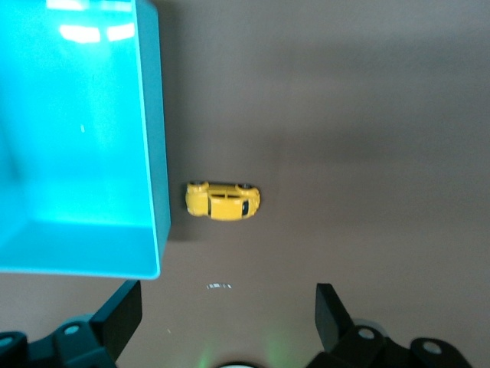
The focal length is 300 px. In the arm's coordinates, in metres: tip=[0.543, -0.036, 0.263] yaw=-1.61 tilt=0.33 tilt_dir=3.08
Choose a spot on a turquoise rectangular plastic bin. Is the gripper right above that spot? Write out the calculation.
Turquoise rectangular plastic bin: at (84, 184)
Where the gripper would land: (241, 153)
Error right in the image ≈ -0.230 m
Error up in the image ≈ -0.044 m
Image right, in the arm's axes = (cos(yaw), sin(yaw)) = (cos(-1.61), sin(-1.61)) = (-0.039, -0.999)
Image up, in the arm's axes = (-sin(yaw), cos(yaw)) = (0.999, -0.039)
Move = error right · image right + error up · image up = -0.230 · (-0.039, -0.999) + (-0.044) · (0.999, -0.039) = (-0.035, 0.231) m
Goal = tip + move = (0.543, -0.036) + (-0.035, 0.231) = (0.508, 0.195) m
Distance to move = √((-0.035)² + 0.231²) = 0.234 m
Lined up (within 0.02 m)? 0.234 ≥ 0.02, so no
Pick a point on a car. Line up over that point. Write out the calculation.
Car: at (218, 201)
Where the gripper would land: (241, 153)
Error right in the image ≈ -0.031 m
Error up in the image ≈ -0.057 m
Image right, in the arm's axes = (cos(yaw), sin(yaw)) = (cos(-1.61), sin(-1.61)) = (-0.039, -0.999)
Image up, in the arm's axes = (-sin(yaw), cos(yaw)) = (0.999, -0.039)
Move = error right · image right + error up · image up = -0.031 · (-0.039, -0.999) + (-0.057) · (0.999, -0.039) = (-0.056, 0.033) m
Goal = tip + move = (0.543, -0.036) + (-0.056, 0.033) = (0.487, -0.003) m
Distance to move = √((-0.056)² + 0.033²) = 0.065 m
Lined up to begin with (within 0.02 m)? 0.065 ≥ 0.02, so no
